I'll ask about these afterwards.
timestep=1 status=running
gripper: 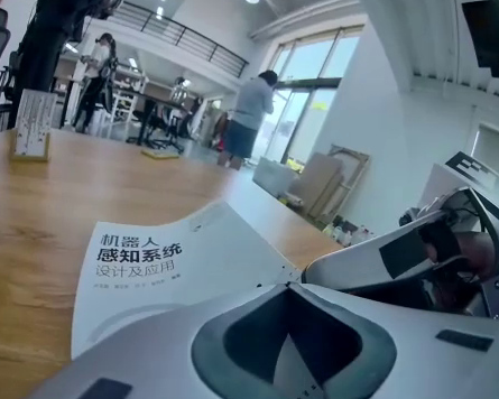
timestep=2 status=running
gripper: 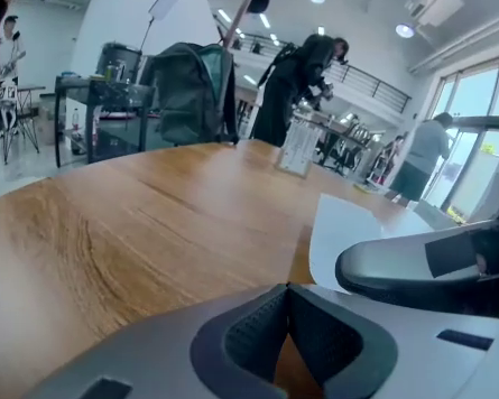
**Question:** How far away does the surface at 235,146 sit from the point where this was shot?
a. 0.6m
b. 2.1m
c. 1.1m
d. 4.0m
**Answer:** a. 0.6m

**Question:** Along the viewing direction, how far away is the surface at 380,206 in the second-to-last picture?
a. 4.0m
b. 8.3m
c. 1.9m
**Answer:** c. 1.9m

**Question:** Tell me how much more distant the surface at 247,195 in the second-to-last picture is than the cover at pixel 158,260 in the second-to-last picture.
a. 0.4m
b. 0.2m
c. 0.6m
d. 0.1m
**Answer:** a. 0.4m

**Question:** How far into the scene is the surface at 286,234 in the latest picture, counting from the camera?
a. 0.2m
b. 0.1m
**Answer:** a. 0.2m

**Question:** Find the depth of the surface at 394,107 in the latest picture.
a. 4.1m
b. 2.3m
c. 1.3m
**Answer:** a. 4.1m

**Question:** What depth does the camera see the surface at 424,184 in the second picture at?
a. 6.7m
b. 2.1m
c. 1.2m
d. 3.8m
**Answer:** c. 1.2m

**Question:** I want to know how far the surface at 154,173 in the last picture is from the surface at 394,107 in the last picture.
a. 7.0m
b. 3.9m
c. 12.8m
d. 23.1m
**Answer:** a. 7.0m

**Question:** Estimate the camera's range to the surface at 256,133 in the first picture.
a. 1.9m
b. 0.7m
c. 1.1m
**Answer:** a. 1.9m

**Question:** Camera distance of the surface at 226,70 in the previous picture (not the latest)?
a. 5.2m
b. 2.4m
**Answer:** a. 5.2m

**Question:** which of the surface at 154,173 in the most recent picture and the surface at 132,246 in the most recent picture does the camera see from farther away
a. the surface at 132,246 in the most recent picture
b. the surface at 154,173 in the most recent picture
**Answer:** b. the surface at 154,173 in the most recent picture

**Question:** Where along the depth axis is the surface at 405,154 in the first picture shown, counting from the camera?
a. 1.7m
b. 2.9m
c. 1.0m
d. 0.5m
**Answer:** a. 1.7m

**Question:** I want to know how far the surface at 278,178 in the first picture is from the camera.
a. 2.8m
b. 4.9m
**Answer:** a. 2.8m

